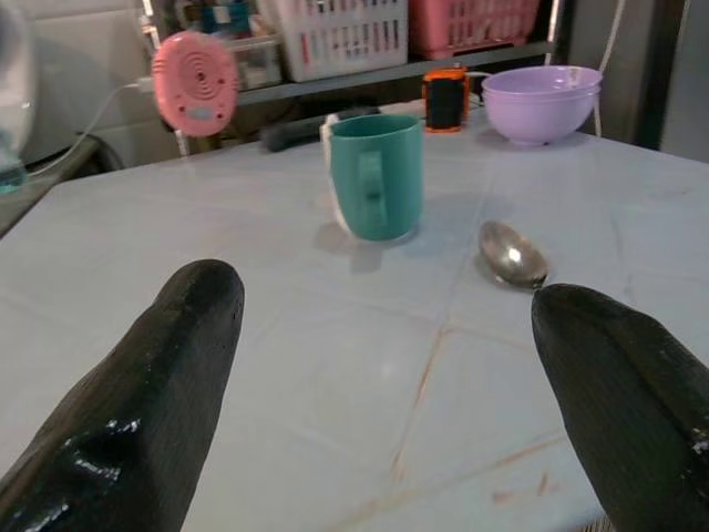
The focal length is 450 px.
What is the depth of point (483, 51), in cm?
85.0
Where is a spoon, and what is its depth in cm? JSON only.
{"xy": [515, 261], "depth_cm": 30.4}
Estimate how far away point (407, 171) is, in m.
0.35
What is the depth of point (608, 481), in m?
0.07
